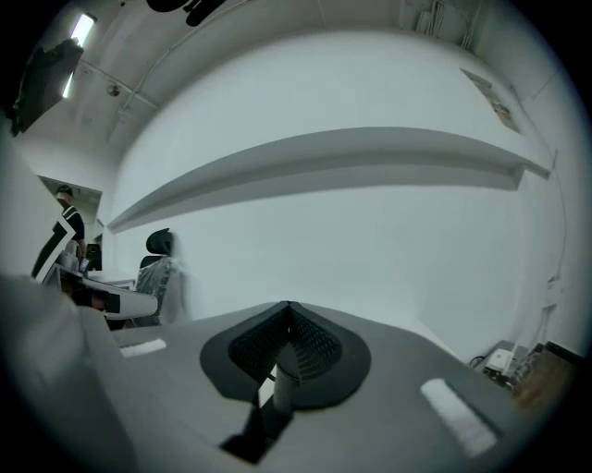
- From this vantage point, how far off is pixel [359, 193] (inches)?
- 21.0 inches
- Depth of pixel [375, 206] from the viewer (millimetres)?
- 512 millimetres
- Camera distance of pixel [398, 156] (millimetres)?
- 492 millimetres
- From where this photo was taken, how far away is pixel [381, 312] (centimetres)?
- 47.9 centimetres
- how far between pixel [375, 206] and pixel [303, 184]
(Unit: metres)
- 0.317 metres
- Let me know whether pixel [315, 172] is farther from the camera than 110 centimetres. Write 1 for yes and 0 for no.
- 0
